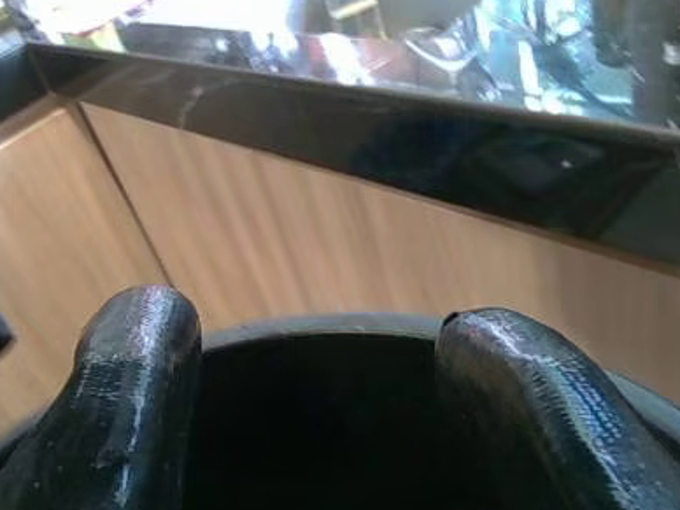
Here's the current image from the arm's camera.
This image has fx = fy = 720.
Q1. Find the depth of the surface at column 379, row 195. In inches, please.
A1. 27.4 inches

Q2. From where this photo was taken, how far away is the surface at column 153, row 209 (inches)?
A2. 47.0 inches

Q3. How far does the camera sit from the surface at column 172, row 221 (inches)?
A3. 45.7 inches

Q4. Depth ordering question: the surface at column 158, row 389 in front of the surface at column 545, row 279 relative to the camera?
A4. yes

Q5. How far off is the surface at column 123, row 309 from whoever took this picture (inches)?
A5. 3.4 inches

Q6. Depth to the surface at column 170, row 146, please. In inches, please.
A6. 38.6 inches

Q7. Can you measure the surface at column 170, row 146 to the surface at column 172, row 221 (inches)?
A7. 8.2 inches

